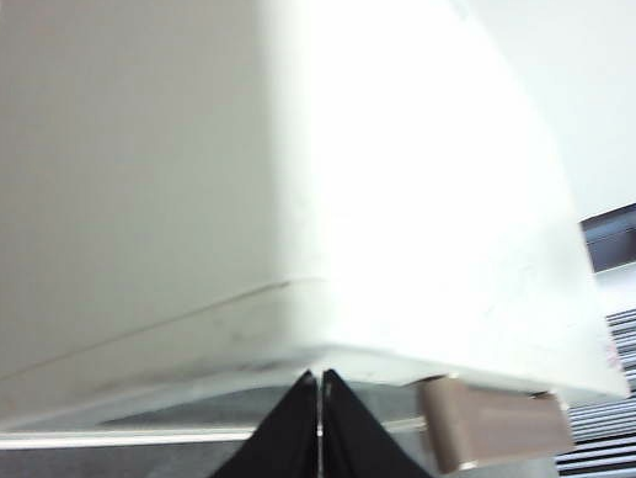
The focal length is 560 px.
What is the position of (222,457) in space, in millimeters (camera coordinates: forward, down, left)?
(340, 134, 59)

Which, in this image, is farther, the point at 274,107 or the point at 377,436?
the point at 274,107

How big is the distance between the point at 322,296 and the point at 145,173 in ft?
0.21

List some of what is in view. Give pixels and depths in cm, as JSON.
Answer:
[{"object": "beige handle", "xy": [496, 431], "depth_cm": 18.6}]

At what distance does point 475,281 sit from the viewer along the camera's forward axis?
179mm

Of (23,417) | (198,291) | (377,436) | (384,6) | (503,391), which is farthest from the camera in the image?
(503,391)

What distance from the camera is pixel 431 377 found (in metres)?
0.16

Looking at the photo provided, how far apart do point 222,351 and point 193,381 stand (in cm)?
1.5

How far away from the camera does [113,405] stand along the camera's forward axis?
0.468ft

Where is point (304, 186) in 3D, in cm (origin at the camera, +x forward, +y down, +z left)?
(11.4, -1.1, 0.3)

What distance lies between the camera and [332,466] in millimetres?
92

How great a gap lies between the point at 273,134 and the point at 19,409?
10.3 centimetres

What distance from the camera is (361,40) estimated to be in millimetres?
158

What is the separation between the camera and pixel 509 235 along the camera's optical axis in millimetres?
232

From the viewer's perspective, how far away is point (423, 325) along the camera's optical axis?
0.450ft

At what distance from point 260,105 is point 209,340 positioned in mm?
52

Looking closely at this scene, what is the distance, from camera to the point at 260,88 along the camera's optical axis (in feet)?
0.41

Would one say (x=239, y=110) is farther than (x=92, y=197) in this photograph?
No
